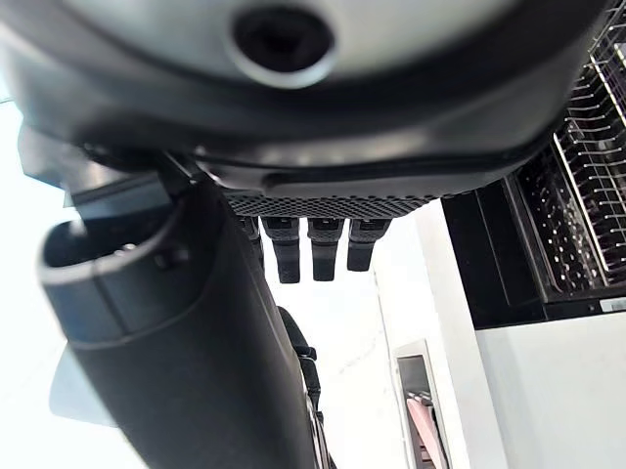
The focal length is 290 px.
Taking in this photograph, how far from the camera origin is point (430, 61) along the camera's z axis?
0.147ft

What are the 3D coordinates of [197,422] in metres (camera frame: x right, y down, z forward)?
(-0.022, 0.034, 0.056)

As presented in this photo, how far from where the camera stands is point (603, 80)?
45.5 cm

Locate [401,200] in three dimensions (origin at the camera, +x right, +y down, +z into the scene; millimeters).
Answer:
(25, -12, 82)

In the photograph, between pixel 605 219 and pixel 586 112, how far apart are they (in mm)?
181

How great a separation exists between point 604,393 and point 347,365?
528 mm

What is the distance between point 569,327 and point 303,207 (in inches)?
16.19

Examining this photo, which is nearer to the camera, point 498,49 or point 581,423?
point 498,49

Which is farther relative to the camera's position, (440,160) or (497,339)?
(497,339)

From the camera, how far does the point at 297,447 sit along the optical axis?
7.6 centimetres

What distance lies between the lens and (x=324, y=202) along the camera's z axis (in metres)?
0.085

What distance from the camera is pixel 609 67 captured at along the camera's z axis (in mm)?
457

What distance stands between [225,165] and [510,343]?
0.384m

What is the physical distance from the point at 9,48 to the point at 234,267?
0.047m

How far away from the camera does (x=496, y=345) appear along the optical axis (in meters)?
0.332

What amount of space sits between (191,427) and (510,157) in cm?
8.3

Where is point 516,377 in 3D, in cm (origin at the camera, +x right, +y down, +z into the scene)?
(22.3, 14.4, 31.9)

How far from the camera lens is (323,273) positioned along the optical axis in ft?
0.607

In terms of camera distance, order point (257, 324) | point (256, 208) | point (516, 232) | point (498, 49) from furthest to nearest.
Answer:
1. point (516, 232)
2. point (256, 208)
3. point (257, 324)
4. point (498, 49)

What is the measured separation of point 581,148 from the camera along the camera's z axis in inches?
16.87

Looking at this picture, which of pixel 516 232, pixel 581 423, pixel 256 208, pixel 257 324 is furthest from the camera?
pixel 516 232

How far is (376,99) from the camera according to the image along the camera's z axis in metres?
0.048

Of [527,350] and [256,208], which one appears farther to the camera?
[527,350]
